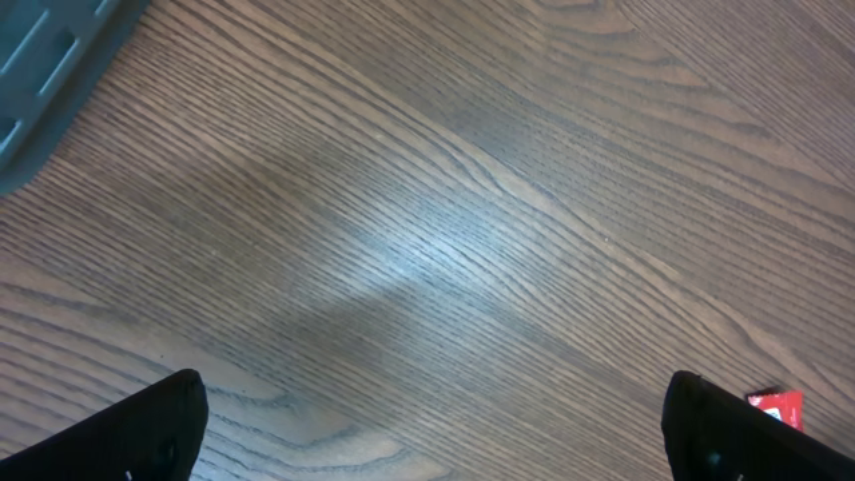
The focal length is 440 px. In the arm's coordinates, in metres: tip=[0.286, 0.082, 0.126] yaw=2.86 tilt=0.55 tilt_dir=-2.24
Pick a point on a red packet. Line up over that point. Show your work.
Red packet: at (779, 405)
Going straight down, the gripper lands at: (368, 318)
Offset right in the picture ≈ 0.267 m
Offset up in the picture ≈ -0.062 m
Picture right, in the arm's axes = (cos(yaw), sin(yaw)) = (cos(2.86), sin(2.86)) = (-0.961, 0.278)
Picture up, in the arm's axes = (-sin(yaw), cos(yaw)) = (-0.278, -0.961)
Move = offset right · picture right + offset up · picture up = 0.267 · (-0.961, 0.278) + (-0.062) · (-0.278, -0.961) = (-0.239, 0.134) m
New position = tip + move = (0.286, 0.082) + (-0.239, 0.134) = (0.047, 0.216) m
Distance to move = √((-0.239)² + 0.134²) = 0.274 m
Lined up before the move (within 0.02 m)? 0.274 ≥ 0.02, so no
